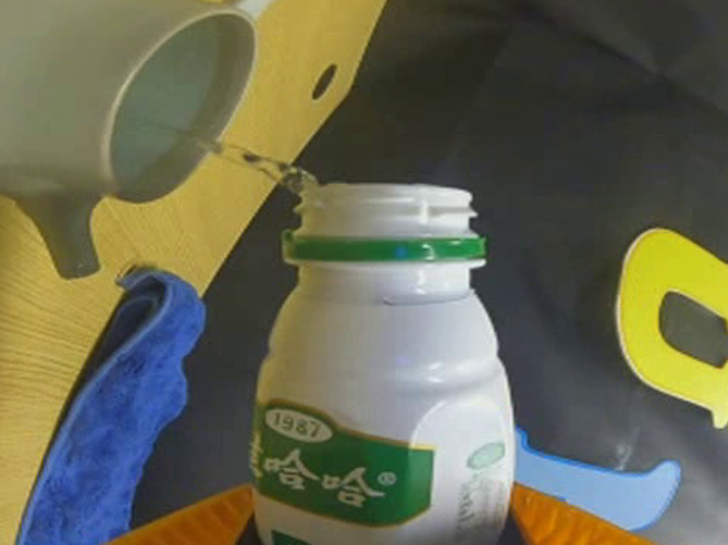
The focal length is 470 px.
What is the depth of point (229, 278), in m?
0.498
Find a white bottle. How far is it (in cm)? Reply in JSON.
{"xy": [384, 443], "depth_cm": 8.5}
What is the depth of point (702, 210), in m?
0.558
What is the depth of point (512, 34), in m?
0.505
